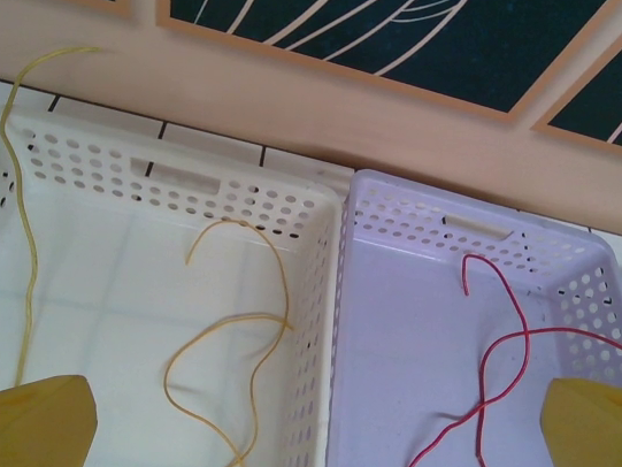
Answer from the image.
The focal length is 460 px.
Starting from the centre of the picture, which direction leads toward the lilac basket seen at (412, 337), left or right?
Right

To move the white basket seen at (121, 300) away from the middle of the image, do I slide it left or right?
Left

